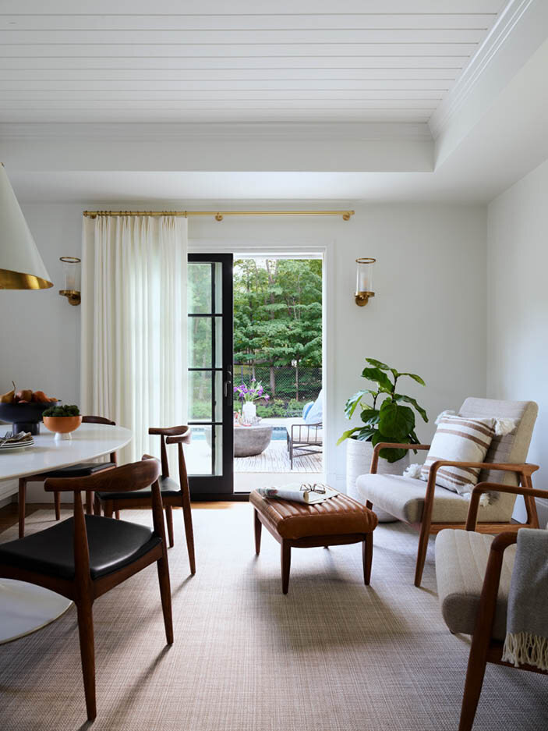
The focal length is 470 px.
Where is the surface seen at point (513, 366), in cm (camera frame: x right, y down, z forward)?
(177, 1, 346)

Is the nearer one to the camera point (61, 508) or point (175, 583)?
point (175, 583)

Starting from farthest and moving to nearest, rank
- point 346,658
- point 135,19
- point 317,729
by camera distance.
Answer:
point 135,19 > point 346,658 > point 317,729

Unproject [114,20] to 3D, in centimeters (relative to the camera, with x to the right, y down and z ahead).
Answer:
(-74, -159, 217)

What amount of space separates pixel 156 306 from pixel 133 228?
2.16ft

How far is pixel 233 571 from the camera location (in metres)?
2.54

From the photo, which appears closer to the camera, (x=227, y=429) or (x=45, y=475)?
(x=45, y=475)

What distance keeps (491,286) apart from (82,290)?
331cm

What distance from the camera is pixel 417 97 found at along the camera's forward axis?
9.26ft

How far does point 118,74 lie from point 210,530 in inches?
111

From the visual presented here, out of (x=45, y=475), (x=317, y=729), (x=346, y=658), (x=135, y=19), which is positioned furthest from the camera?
(x=45, y=475)

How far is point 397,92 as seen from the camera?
9.04 feet

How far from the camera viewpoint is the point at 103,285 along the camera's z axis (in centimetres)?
374

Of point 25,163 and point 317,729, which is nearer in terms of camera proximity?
point 317,729

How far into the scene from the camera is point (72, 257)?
385cm

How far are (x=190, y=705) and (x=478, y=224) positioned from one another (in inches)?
150

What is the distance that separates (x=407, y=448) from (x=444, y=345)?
1.25 m

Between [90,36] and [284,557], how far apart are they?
268cm

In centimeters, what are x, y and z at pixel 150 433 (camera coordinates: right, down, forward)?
(-67, 37, 257)

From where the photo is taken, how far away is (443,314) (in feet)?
12.7

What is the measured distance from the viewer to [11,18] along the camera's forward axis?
2.13 meters

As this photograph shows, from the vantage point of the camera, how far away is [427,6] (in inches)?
82.0

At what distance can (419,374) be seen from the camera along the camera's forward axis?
3865mm
